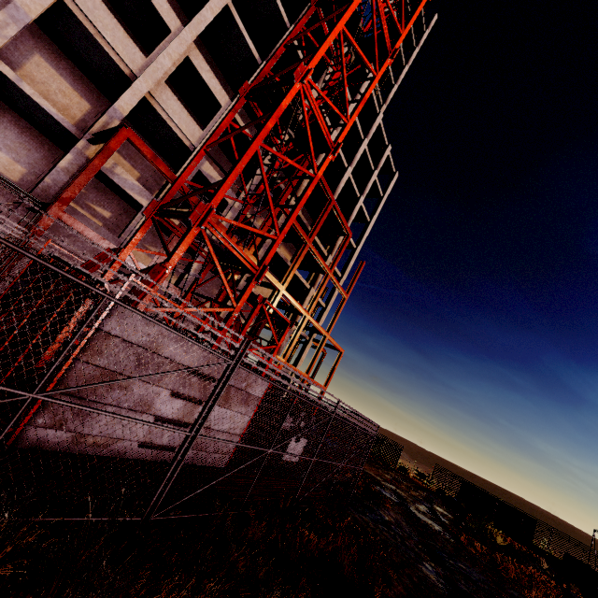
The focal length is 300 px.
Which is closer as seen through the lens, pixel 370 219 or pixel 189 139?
pixel 189 139

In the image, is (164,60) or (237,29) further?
(237,29)

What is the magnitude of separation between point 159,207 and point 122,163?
13.6 meters

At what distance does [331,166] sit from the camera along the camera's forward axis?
3072 centimetres

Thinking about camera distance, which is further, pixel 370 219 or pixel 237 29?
pixel 370 219

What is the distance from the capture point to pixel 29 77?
14648 mm

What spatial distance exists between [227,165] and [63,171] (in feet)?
42.0

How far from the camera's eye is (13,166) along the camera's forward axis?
14.9m

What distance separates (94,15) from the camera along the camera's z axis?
42.5 ft

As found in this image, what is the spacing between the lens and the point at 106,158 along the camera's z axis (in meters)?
11.1

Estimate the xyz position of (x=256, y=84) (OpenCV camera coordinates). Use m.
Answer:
(-1.36, -6.87, 9.58)

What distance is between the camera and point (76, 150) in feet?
44.0

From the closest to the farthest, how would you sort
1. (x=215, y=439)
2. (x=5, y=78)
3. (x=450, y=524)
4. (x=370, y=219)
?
(x=215, y=439) < (x=5, y=78) < (x=450, y=524) < (x=370, y=219)

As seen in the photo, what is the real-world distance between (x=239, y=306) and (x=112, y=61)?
575 inches

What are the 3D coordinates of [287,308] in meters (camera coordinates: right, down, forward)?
(-0.96, 0.81, 24.69)

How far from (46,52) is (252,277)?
1739cm

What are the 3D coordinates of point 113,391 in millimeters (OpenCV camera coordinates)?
(-3014, 1496, 4859)

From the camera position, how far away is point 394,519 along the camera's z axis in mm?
11375

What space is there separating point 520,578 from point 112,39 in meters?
28.9

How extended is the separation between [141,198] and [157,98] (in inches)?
203

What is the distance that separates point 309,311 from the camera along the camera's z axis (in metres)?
23.3

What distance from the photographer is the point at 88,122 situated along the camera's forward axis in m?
16.8

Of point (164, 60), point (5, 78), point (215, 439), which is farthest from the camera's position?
point (164, 60)
